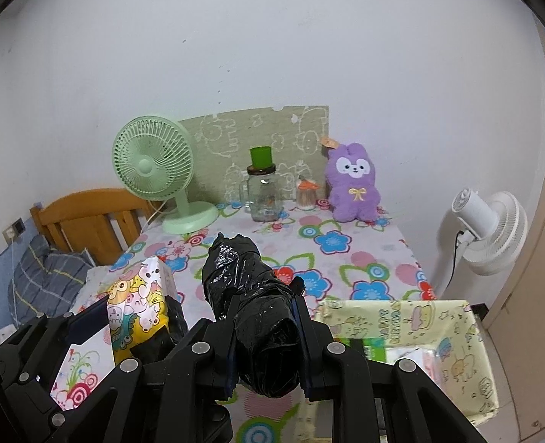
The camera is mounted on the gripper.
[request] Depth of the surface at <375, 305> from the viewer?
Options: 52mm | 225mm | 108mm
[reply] 225mm
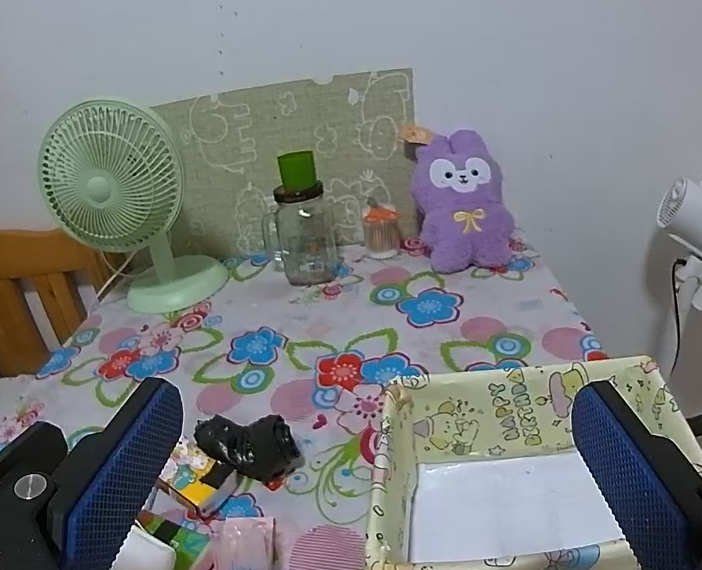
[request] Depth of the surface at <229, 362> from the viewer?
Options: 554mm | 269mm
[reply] 554mm
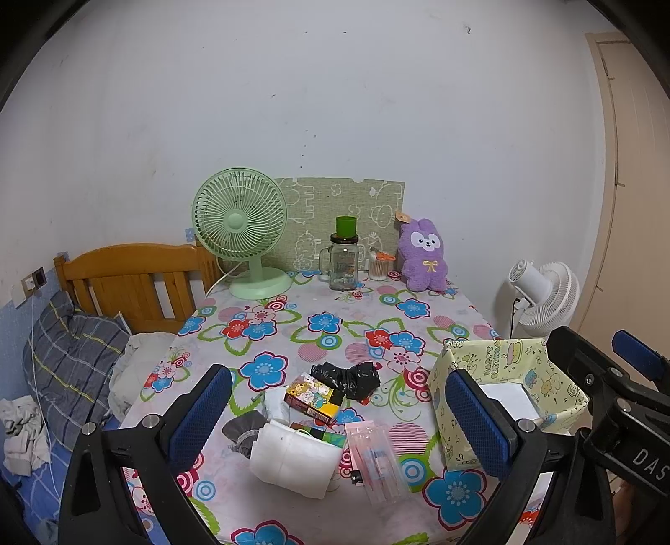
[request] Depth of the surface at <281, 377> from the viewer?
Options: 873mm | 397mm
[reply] 397mm
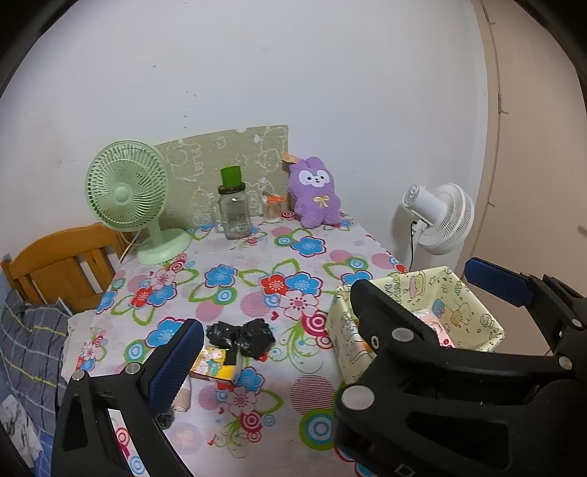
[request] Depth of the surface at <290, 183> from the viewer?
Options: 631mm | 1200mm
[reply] 631mm
